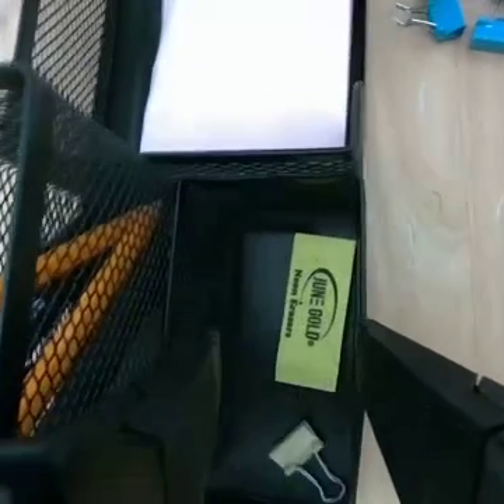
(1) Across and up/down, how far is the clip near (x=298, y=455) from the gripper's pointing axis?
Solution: right 0.009 m, down 0.059 m
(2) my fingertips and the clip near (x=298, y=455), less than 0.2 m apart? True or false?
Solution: true
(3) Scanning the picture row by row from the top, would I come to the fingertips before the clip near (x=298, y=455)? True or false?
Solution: true
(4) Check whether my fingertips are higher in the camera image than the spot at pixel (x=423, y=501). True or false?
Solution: true
